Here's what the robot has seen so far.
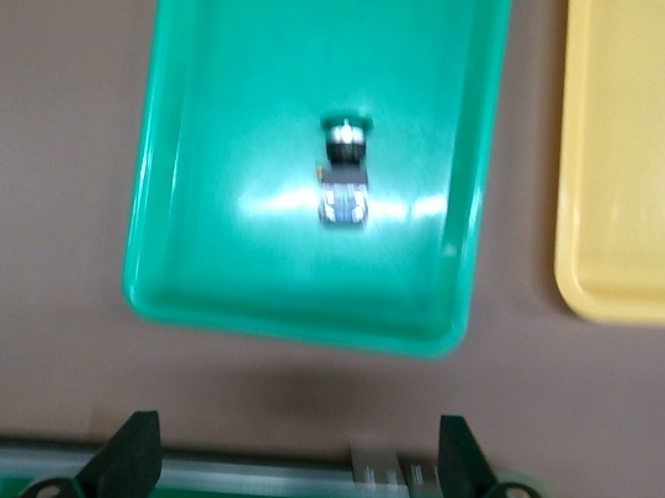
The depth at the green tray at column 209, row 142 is 37 cm.
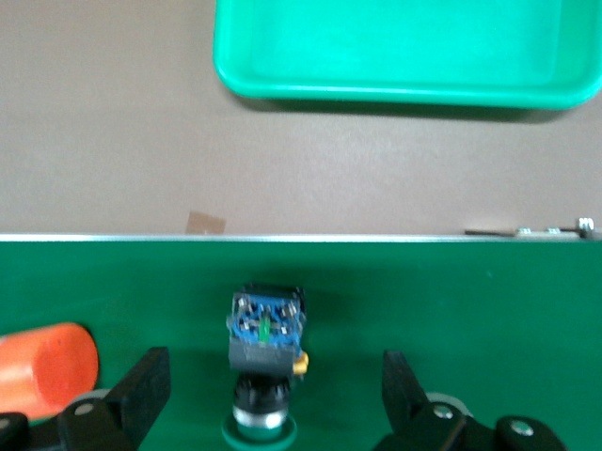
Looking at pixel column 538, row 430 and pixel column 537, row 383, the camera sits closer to pixel column 538, row 430.
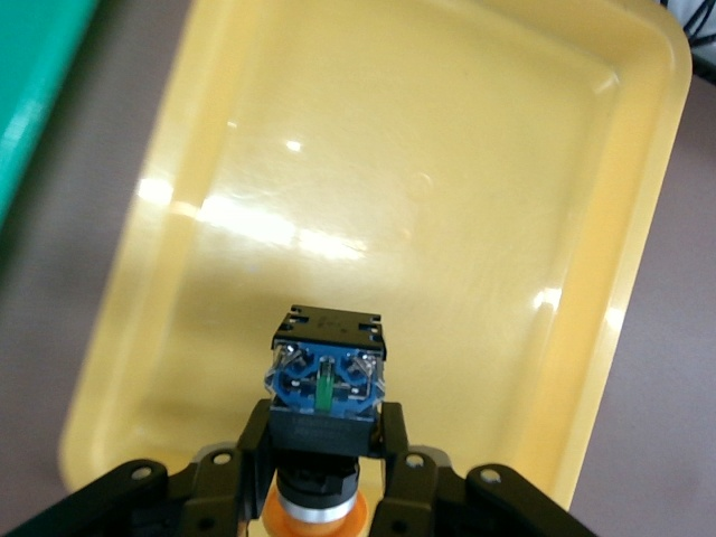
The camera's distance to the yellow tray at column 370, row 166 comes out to 24 cm.
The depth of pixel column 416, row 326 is 25 cm.
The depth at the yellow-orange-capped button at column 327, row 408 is 13 cm.
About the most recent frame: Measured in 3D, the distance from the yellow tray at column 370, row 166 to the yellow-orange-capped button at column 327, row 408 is 15 cm.
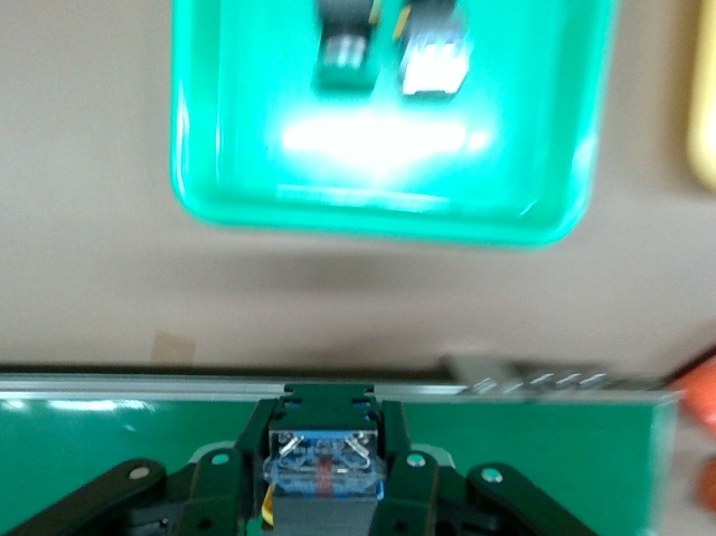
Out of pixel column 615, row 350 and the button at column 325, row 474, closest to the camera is the button at column 325, row 474.
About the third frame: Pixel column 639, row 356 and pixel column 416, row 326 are 16 cm apart.
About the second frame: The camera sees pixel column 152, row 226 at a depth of 28 cm.
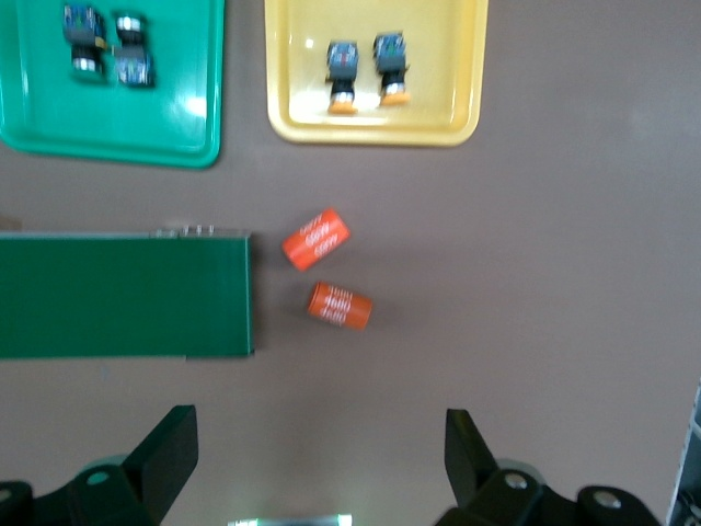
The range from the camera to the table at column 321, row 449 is 65 cm.
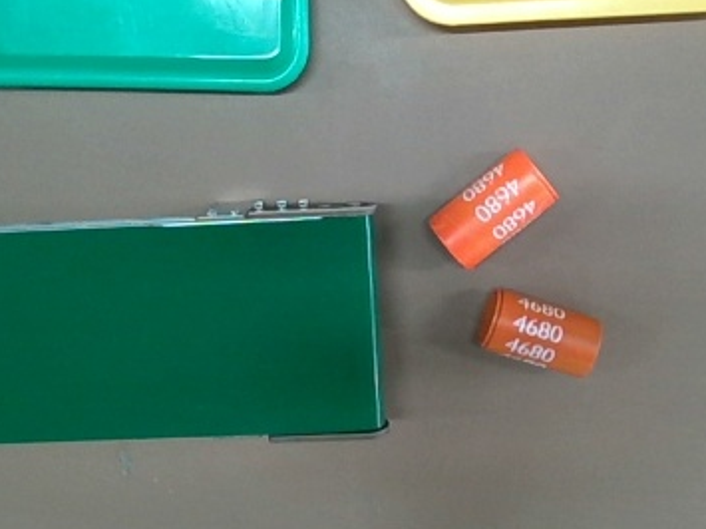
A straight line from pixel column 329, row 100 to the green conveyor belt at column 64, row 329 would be 24 cm long.
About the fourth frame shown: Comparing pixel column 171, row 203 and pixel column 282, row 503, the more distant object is pixel column 171, row 203.
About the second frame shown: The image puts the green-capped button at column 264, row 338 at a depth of 17 cm.
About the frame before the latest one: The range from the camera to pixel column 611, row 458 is 71 cm.
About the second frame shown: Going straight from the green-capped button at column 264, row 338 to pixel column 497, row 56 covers 24 cm.
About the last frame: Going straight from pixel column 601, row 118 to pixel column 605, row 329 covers 16 cm.
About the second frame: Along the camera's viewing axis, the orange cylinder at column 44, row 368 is 18 cm out.
